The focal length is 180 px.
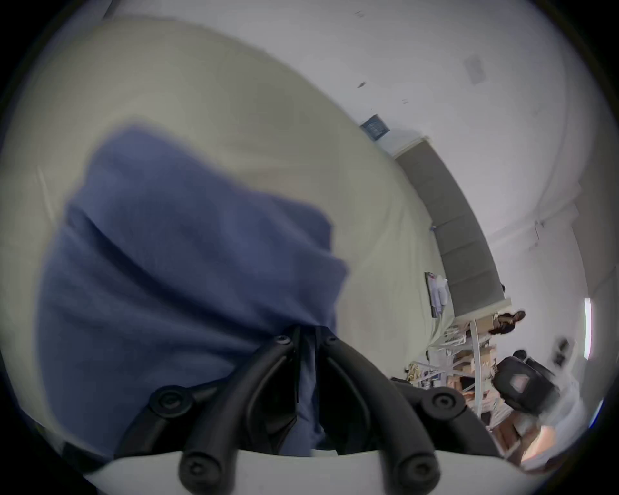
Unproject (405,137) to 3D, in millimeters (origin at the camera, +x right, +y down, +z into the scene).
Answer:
(705, -819, 1076)

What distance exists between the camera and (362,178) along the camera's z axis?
0.44m

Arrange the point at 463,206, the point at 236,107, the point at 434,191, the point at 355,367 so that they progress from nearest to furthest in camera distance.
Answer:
the point at 355,367 → the point at 236,107 → the point at 463,206 → the point at 434,191

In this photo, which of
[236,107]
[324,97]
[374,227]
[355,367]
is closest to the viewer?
[355,367]

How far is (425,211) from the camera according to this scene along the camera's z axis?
889mm

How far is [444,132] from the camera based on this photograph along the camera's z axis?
0.98m

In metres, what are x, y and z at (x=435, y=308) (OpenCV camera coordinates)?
(0.450, 0.216, 0.534)

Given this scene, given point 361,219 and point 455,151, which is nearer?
point 361,219

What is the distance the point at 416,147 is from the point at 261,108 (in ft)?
4.10

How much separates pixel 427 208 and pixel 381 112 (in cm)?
68.0

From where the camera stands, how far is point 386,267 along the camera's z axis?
1.135 feet

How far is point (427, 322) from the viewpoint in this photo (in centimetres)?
44.5

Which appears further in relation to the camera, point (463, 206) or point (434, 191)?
point (434, 191)

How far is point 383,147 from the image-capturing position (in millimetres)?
1171

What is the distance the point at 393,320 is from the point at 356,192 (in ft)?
0.89

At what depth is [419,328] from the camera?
1.269ft

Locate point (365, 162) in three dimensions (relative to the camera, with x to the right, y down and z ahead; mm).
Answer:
(181, -279, 536)

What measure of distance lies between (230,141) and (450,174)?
119.3cm

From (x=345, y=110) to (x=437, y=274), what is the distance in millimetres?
1043

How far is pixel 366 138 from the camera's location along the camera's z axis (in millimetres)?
762

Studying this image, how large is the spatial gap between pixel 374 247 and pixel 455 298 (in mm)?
736

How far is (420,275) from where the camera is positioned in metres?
0.52
